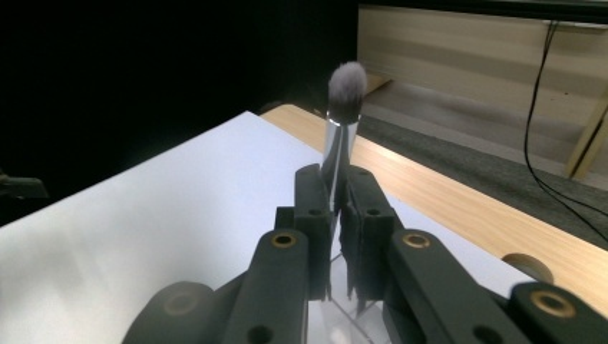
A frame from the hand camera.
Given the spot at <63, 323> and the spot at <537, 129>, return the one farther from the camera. the spot at <537, 129>
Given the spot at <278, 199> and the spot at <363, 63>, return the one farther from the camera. the spot at <363, 63>
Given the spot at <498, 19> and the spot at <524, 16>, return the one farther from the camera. the spot at <498, 19>
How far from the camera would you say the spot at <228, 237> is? about 40 cm
